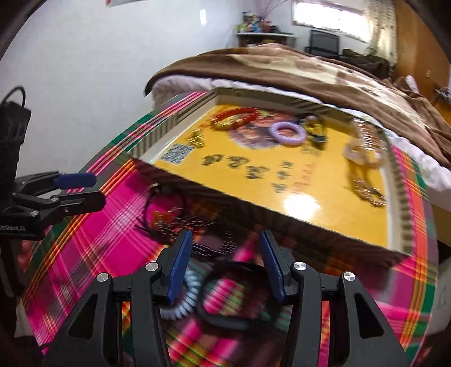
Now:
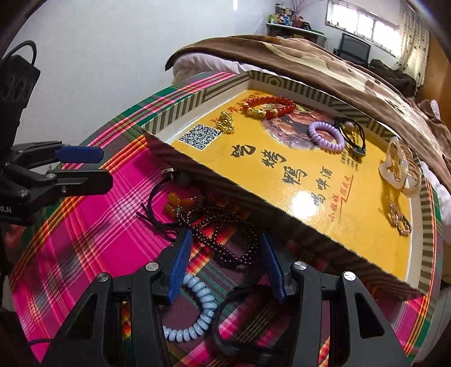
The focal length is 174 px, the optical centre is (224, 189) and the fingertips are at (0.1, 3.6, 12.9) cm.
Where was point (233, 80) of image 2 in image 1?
[202, 99]
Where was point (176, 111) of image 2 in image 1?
[154, 136]
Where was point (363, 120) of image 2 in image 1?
[323, 111]
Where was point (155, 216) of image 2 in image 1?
[147, 222]
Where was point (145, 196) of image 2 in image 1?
[137, 208]
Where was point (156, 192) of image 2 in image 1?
[147, 203]
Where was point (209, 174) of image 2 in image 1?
[187, 183]
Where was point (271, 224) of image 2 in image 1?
[239, 214]
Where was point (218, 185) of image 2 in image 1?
[194, 190]
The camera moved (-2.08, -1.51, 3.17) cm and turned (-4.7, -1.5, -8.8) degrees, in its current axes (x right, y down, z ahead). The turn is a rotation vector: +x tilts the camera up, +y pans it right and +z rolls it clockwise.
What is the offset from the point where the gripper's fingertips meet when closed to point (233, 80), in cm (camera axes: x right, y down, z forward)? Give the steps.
Match in image 1: (202, 99)
Lens distortion: too large to triangulate
Estimated depth: about 23.2 cm
Right of the camera: about 1.4 cm
Down from the camera: about -17.0 cm
Offset = (right, down, depth) - fingertips = (1.4, -17.0, 23.2) - (0.1, 3.6, 12.9) = (1.3, -20.6, 10.3) cm
Between the fingers? no
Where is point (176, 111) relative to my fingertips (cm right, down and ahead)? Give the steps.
Match in image 1: (154, 136)
Lens distortion: too large to triangulate
Estimated depth: about 18.0 cm
Right of the camera: about -5.5 cm
Down from the camera: about -8.9 cm
Offset = (right, down, depth) - fingertips = (-5.5, -8.9, 18.0) - (0.1, 3.6, 12.9) = (-5.6, -12.5, 5.1) cm
Between the fingers? no
